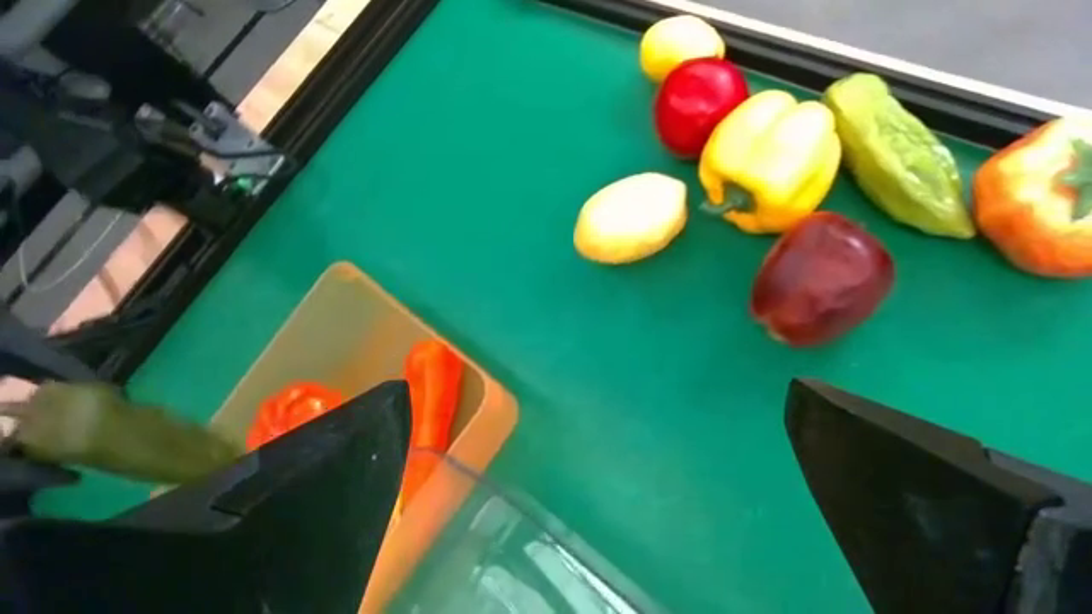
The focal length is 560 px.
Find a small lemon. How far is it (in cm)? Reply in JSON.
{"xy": [685, 41], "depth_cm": 40.9}
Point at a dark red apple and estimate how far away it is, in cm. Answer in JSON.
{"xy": [824, 278], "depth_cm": 29.9}
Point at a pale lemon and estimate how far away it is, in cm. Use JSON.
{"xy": [632, 217], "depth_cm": 36.9}
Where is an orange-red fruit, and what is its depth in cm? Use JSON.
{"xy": [1041, 203], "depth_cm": 27.6}
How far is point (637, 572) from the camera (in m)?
0.336
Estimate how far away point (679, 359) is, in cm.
37.4
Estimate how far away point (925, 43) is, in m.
1.312
